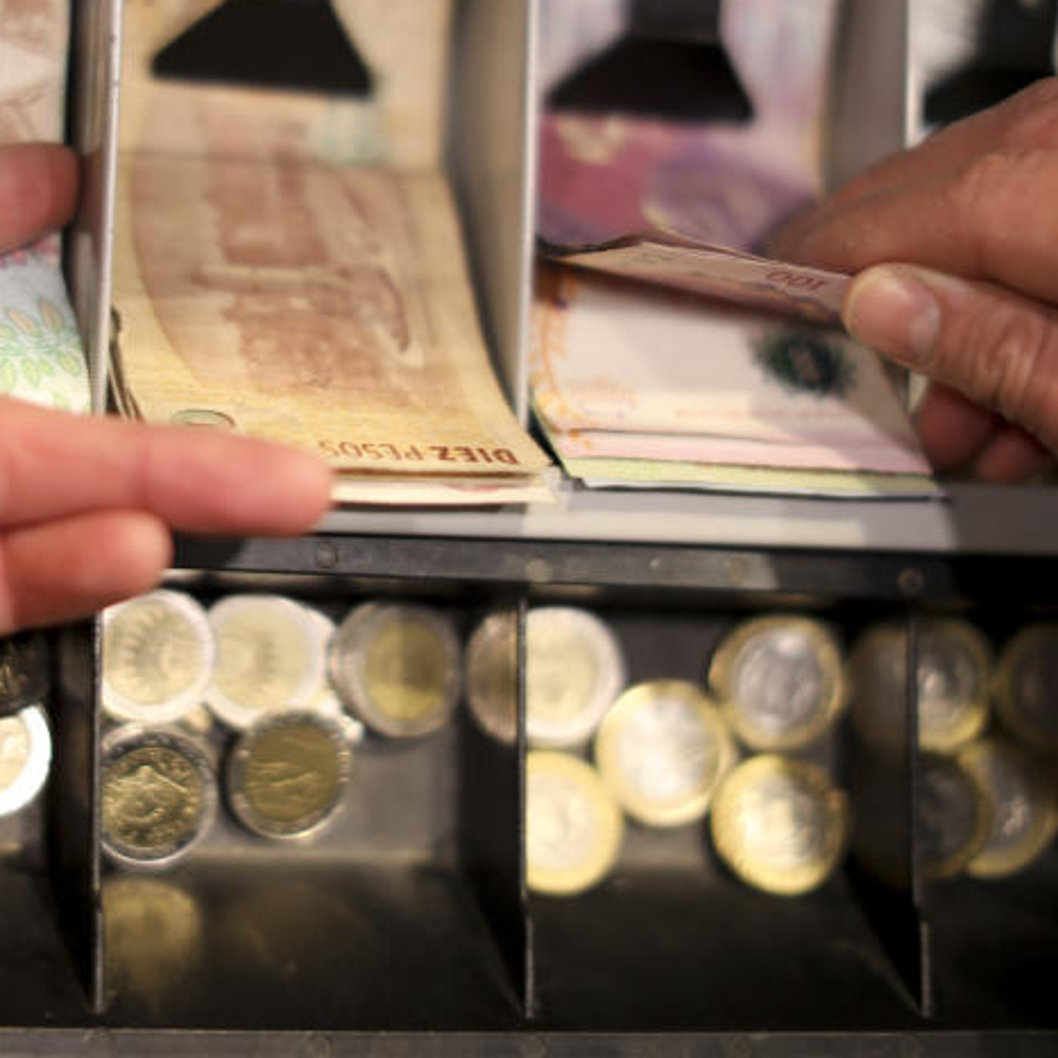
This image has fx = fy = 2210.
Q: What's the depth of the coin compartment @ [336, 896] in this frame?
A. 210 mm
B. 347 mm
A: B
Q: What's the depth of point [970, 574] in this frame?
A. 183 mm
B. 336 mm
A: B
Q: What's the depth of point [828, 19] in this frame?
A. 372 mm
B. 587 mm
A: A
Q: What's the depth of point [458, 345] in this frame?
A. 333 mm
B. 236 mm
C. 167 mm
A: A
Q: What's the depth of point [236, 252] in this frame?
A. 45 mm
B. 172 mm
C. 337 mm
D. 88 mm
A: C
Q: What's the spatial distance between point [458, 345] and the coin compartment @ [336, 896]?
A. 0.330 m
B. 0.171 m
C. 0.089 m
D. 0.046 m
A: C
